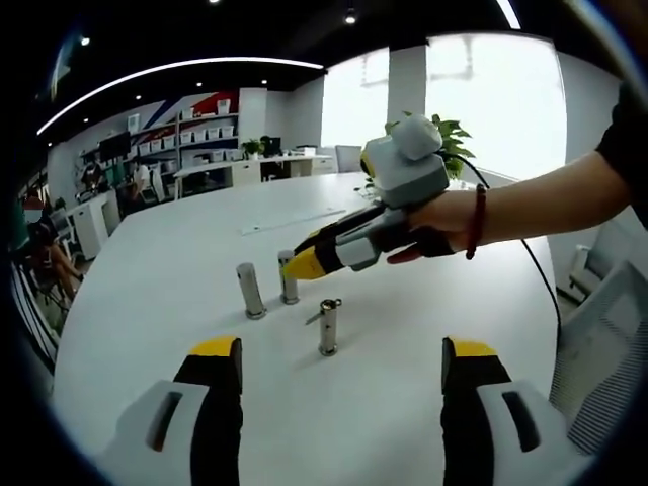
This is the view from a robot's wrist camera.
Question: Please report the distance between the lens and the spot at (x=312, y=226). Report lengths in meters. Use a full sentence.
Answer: Looking through the camera, the spot at (x=312, y=226) is about 0.48 meters away.

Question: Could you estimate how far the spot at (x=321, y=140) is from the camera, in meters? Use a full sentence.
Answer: The distance between the camera and the spot at (x=321, y=140) comes out to 4.20 meters.

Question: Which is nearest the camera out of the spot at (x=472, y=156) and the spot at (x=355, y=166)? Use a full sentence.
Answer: In the comparison between the spot at (x=472, y=156) and the spot at (x=355, y=166), the closer to the camera is the spot at (x=472, y=156).

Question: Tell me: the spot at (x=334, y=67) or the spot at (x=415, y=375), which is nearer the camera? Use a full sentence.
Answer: The spot at (x=334, y=67) and the spot at (x=415, y=375) differ in depth, and the closer of them is the spot at (x=415, y=375).

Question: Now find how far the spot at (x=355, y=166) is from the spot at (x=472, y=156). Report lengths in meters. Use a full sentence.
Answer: The estimated distance from the spot at (x=355, y=166) to the spot at (x=472, y=156) is 1.21 meters.

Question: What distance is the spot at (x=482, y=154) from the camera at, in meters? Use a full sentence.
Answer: Seen from the camera, the spot at (x=482, y=154) lies at a depth of 1.86 meters.

